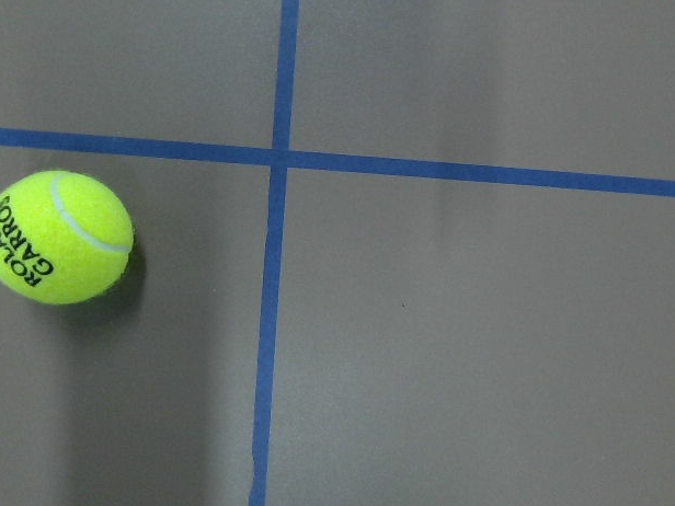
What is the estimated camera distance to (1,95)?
0.291 m

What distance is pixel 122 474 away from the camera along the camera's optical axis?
31.0 centimetres

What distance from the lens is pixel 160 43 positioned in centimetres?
29.4

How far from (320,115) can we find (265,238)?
8.1 centimetres

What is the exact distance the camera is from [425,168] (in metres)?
0.309

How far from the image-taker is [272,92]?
30.0 centimetres

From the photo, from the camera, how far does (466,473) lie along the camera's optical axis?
0.324m

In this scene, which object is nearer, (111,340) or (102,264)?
(102,264)

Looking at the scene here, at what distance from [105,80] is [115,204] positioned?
82 mm

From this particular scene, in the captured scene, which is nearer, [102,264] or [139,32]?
[102,264]

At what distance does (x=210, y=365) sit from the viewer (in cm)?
30.9

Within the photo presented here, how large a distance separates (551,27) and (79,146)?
29.2 centimetres

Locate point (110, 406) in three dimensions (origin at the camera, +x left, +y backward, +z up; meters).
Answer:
(0.138, -0.307, -0.093)

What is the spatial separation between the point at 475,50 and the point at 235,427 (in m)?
0.273

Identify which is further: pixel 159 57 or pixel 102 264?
pixel 159 57

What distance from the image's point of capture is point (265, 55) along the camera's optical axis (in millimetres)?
298

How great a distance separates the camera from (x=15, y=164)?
29.4 cm

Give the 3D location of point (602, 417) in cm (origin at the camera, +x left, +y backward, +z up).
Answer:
(-17.2, -32.8, -10.7)

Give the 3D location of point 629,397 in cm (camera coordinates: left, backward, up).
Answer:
(-19.0, -32.8, -9.4)

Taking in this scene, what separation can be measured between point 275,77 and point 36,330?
0.680ft

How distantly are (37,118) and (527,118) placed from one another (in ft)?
0.956
